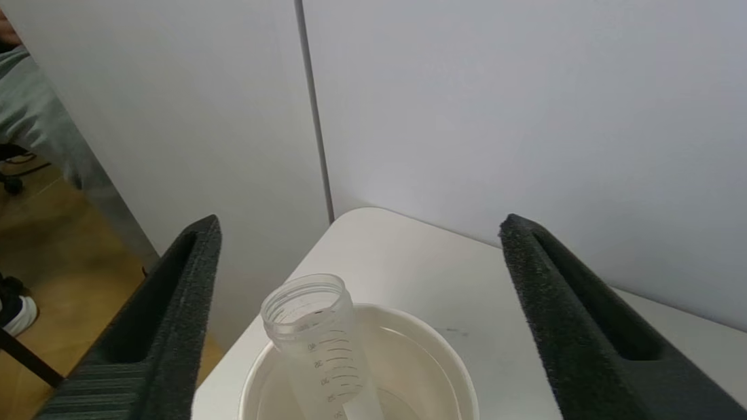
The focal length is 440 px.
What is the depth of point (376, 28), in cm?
26.0
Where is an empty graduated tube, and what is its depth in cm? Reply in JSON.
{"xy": [316, 346], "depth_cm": 18.9}
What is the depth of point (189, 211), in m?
0.62
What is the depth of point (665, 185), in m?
0.23
